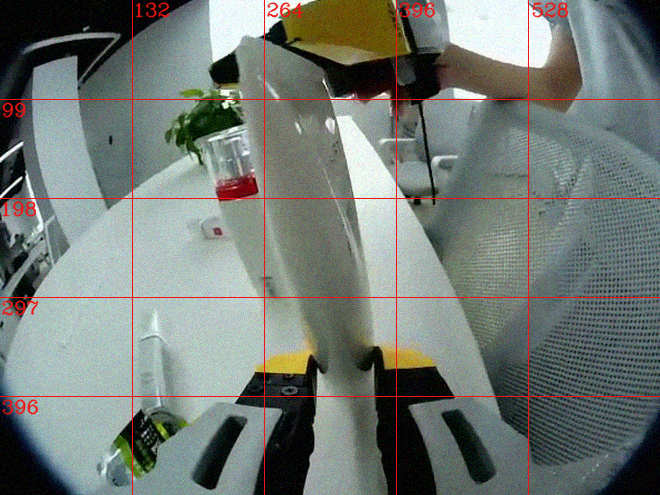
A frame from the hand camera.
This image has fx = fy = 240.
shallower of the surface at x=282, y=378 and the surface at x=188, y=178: surface at x=282, y=378
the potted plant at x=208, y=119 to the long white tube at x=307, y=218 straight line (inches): 36
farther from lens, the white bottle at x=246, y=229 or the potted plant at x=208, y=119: potted plant
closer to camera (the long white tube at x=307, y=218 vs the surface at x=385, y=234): long white tube at x=307, y=218
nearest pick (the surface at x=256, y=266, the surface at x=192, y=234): surface at x=256, y=266
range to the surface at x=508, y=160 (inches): 7
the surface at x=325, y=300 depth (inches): 3
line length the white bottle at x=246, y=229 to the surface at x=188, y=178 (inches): 30
